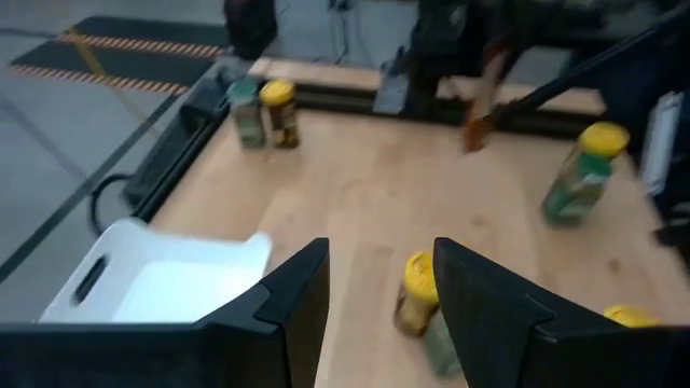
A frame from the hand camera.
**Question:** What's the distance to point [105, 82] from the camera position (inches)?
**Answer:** I'd estimate 93.9 inches.

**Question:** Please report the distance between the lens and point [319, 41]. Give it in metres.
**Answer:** Close to 2.668 metres.

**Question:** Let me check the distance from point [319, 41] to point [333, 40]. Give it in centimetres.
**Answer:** Around 12.3 centimetres, point to point.

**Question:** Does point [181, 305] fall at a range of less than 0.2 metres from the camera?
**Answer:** No.

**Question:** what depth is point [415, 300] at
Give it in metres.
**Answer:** About 0.328 metres from the camera.

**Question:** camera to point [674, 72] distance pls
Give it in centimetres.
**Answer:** It's about 53.2 centimetres away.

